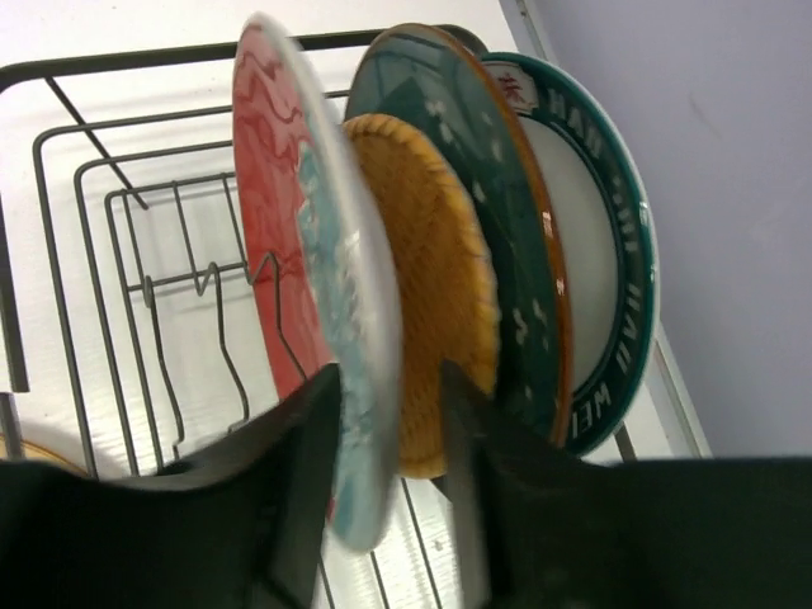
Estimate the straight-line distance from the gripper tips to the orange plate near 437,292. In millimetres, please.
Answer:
62
